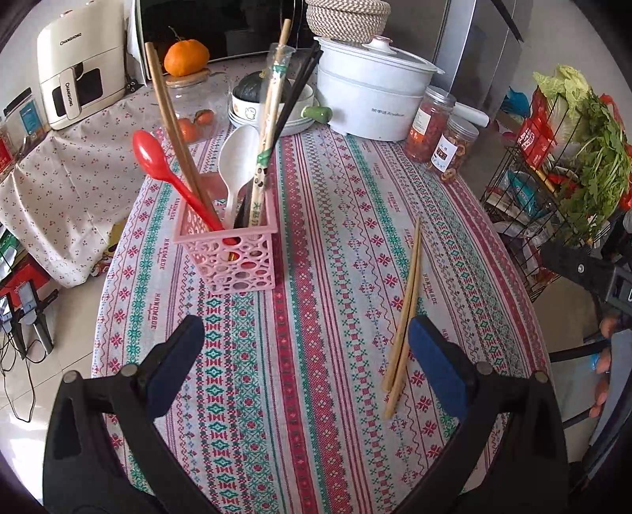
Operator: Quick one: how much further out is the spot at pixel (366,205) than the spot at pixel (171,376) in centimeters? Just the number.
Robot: 25.2
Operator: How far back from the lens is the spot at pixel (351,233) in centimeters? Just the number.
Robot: 29.4
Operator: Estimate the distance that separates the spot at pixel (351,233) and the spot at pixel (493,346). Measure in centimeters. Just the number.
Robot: 23.3
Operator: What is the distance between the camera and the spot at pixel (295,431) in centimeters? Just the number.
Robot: 16.5
